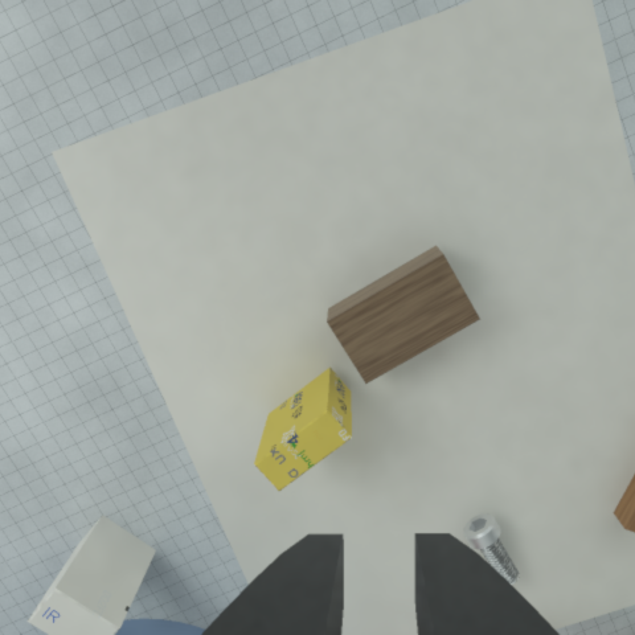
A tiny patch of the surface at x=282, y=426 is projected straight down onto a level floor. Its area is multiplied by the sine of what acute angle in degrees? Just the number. 0
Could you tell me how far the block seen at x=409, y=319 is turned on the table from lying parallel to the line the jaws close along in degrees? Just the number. 30
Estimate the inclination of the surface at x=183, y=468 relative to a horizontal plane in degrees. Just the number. 0
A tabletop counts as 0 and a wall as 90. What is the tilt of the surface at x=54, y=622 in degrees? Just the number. 0
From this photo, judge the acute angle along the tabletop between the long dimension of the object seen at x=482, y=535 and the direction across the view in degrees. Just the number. 59
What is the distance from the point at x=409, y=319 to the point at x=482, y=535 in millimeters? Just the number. 124
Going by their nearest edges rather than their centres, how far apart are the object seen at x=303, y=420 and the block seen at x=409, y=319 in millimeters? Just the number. 13
